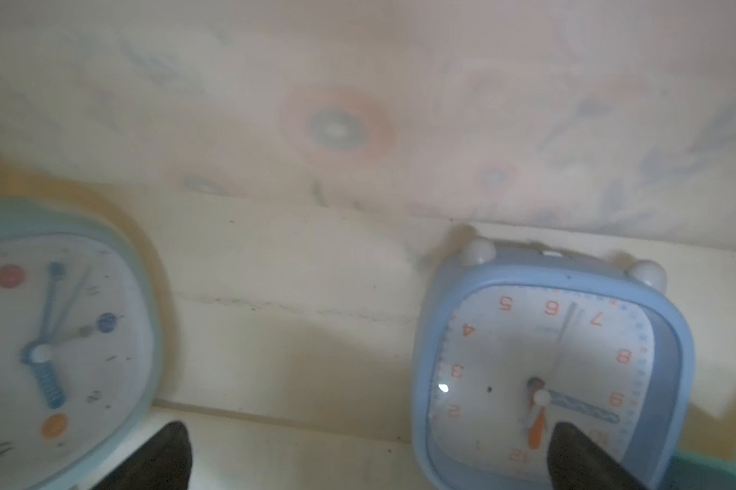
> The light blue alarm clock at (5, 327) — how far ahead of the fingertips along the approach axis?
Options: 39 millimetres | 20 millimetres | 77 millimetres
39 millimetres
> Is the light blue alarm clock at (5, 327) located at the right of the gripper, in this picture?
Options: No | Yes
No
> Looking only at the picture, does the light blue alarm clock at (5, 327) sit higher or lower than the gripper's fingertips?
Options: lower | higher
higher
